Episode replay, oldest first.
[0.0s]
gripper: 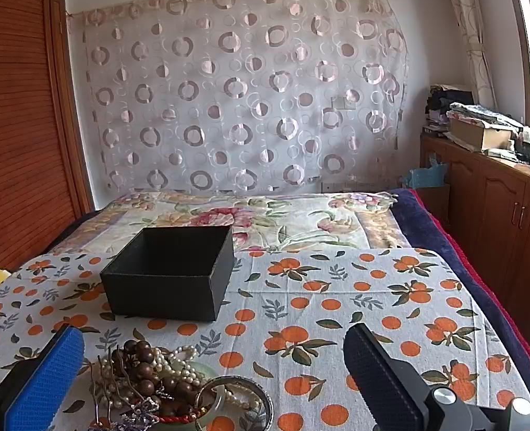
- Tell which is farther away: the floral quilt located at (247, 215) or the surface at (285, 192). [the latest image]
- The surface at (285, 192).
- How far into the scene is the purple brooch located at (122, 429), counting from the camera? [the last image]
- 0.18 meters.
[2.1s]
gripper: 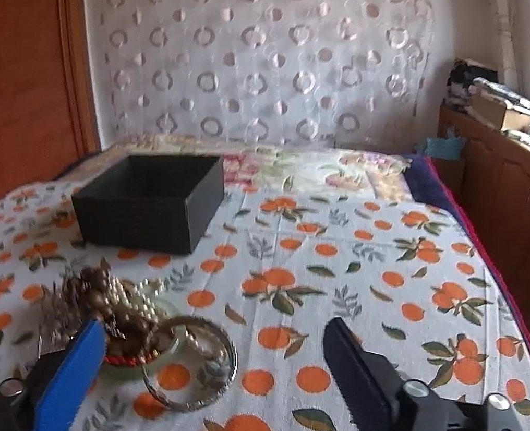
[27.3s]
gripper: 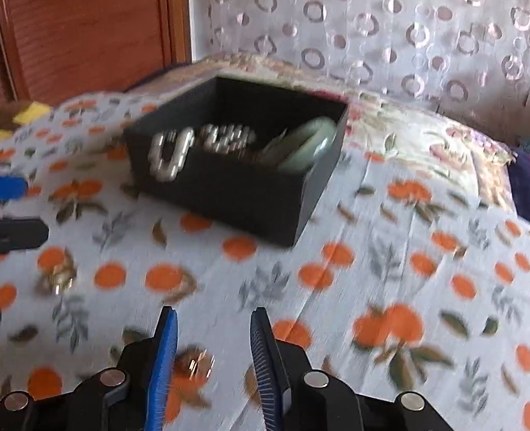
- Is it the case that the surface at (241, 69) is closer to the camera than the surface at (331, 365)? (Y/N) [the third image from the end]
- N.
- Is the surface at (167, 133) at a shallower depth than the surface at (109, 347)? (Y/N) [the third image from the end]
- N.
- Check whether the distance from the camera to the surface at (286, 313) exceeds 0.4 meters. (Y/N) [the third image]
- N.
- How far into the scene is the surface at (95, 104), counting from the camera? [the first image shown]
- 2.08 meters.
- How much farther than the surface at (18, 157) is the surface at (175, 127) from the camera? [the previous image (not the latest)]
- 1.29 meters.
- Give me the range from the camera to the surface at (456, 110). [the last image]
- 1.70 meters.
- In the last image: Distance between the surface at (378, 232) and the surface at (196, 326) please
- 0.14 meters.
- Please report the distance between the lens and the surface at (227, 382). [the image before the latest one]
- 0.18 meters.
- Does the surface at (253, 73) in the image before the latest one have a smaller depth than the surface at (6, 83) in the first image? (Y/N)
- N.
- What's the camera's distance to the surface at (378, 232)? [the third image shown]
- 0.22 meters.
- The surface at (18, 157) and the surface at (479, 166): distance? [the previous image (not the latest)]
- 2.16 meters.
